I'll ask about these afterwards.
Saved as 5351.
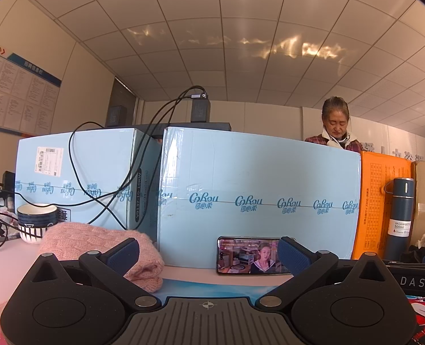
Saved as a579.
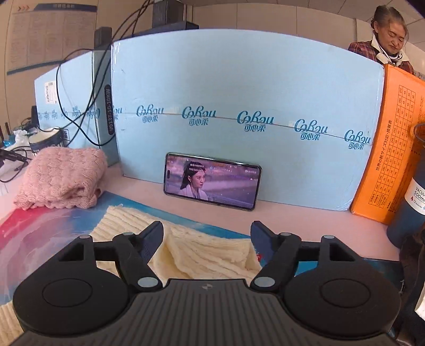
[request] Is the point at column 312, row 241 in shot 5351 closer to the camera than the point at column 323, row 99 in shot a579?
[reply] Nope
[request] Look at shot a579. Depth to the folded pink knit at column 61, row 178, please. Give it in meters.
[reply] ~0.27 meters
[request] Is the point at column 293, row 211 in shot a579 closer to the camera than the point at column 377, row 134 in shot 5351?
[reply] Yep
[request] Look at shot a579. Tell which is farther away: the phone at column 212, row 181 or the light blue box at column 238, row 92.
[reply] The phone
